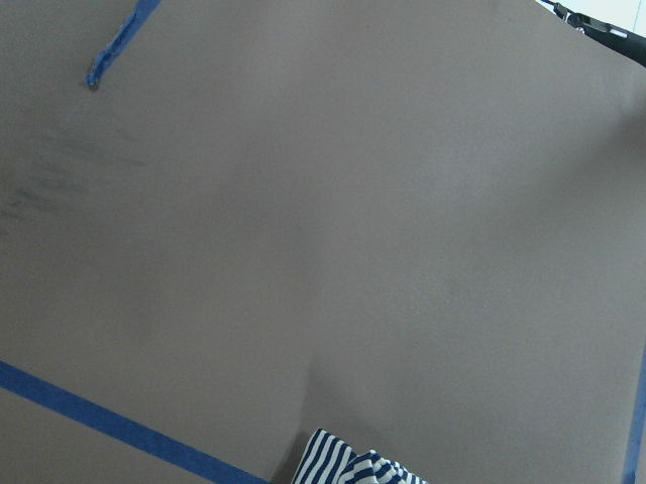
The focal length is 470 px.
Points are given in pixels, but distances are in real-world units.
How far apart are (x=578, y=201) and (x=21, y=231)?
0.352 meters

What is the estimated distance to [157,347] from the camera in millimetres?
235

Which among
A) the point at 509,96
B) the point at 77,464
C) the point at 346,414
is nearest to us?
the point at 77,464

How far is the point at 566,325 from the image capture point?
0.310 m

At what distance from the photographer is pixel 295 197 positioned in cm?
27.7

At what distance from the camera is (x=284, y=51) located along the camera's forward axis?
299mm

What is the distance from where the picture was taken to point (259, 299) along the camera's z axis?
256mm

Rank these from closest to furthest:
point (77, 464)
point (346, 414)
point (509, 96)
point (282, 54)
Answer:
point (77, 464) → point (346, 414) → point (282, 54) → point (509, 96)

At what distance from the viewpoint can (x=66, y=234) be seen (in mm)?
236

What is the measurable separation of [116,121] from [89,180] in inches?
1.47

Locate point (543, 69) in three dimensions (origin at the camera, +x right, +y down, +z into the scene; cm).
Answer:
(17.1, -13.7, 36.4)

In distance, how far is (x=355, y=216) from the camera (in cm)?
28.5

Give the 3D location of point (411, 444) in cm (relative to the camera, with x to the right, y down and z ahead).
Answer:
(4.9, 11.0, 26.0)

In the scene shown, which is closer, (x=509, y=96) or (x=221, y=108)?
(x=221, y=108)

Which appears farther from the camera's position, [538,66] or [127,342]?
[538,66]

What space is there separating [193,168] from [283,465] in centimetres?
16.5

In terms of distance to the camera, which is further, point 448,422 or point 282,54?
point 282,54

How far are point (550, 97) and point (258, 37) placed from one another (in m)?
0.224

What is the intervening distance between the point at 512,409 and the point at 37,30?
34.8cm

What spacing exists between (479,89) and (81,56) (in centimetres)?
26.0

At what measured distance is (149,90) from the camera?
26.7 centimetres

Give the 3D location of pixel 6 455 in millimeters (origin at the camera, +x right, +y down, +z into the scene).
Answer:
(-141, 93, 206)

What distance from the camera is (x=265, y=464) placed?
236 millimetres
